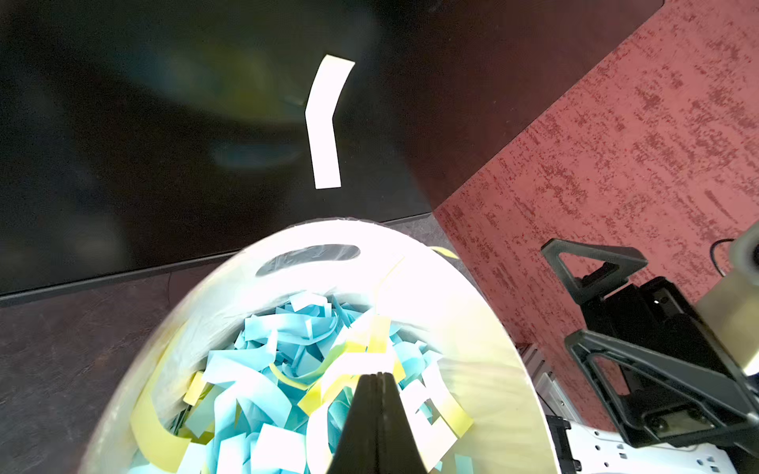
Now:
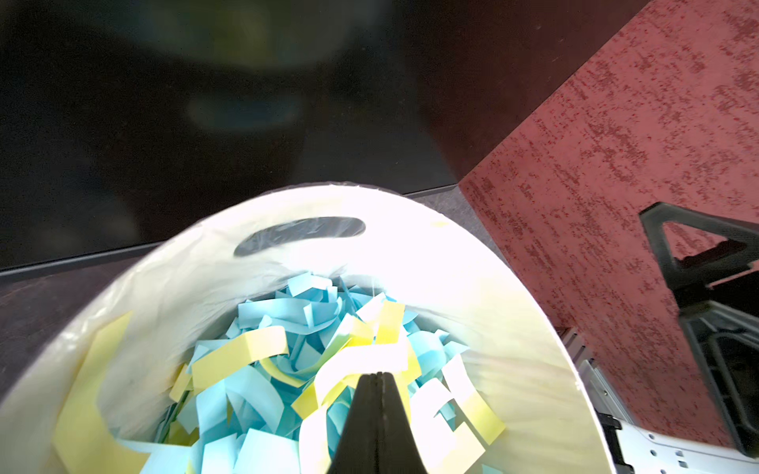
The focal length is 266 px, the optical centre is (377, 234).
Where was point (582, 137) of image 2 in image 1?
[536, 175]
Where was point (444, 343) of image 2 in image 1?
[422, 352]
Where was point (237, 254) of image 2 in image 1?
[258, 274]
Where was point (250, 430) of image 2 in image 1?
[264, 425]
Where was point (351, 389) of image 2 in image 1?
[349, 389]
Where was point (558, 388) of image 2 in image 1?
[513, 384]
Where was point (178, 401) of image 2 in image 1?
[193, 405]
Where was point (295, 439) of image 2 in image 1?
[302, 432]
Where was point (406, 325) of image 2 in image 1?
[391, 336]
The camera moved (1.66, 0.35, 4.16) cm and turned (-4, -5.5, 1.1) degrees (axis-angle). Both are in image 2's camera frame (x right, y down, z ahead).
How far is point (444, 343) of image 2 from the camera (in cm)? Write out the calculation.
Match in image 1: (422, 352)
Lens distortion: small, but non-square pixels can throw off triangulation
Estimated depth ~ 24.2 cm
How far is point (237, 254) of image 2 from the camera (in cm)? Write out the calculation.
Match in image 1: (258, 274)
Lens distortion: small
Corrected for the turn = (258, 274) rotated by (4, 5.5, -1.1) degrees = (289, 256)
Disparity in x = 289 - 237 = 52 px
Pixels from centre = 289 - 377 = -88 px
Depth = (focal length * move right - pixels from centre * move ahead) / disparity = (266 * 1.66 - (-88) * 4.16) / 52 = (441.56 - (-366.08)) / 52 = 807.64 / 52 = 15.5 cm
